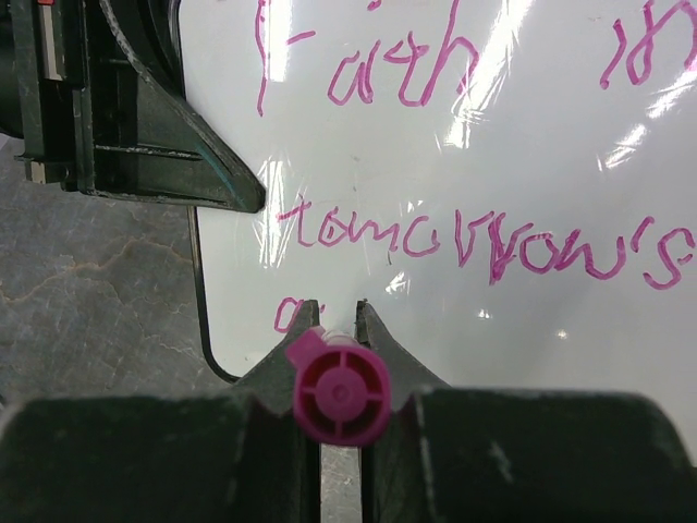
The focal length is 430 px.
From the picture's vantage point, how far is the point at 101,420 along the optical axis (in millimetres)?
34

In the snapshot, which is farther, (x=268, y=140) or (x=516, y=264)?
(x=268, y=140)

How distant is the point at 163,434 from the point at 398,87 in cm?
17.0

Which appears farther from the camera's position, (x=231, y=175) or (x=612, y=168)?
(x=231, y=175)

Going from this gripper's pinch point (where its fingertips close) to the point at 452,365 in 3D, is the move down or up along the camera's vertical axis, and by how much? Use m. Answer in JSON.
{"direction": "down", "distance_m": 0.031}

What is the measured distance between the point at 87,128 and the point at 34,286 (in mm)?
274

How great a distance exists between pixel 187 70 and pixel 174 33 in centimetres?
1.7

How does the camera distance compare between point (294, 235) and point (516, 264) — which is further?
point (294, 235)

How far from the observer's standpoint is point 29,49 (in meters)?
0.185

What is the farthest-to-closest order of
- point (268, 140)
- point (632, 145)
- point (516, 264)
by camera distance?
point (268, 140) → point (516, 264) → point (632, 145)

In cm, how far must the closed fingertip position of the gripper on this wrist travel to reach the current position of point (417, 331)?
6.7

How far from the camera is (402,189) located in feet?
0.613

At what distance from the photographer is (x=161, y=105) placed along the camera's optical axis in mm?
203

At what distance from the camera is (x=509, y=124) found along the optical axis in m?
0.166

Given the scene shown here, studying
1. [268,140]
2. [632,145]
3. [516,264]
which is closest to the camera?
[632,145]

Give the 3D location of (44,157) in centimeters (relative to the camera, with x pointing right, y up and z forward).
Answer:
(-13.9, 4.8, 19.3)

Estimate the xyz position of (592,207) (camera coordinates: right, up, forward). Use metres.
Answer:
(0.096, 0.021, 0.164)

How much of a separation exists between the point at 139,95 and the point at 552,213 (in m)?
0.197

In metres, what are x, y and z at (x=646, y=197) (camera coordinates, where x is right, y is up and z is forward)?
(0.112, 0.024, 0.158)

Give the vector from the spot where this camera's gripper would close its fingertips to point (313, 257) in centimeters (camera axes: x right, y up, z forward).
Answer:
(-1.4, 2.0, 6.1)

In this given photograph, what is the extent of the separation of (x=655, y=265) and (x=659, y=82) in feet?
0.218

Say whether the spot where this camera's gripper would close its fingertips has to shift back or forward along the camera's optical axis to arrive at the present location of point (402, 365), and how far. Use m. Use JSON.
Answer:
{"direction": "back", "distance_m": 0.057}

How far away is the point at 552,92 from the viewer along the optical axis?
0.158 m

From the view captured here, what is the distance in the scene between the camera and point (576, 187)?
0.540ft

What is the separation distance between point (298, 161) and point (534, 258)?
0.112m

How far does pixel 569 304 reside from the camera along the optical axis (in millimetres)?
174

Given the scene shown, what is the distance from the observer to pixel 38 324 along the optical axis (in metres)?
0.377
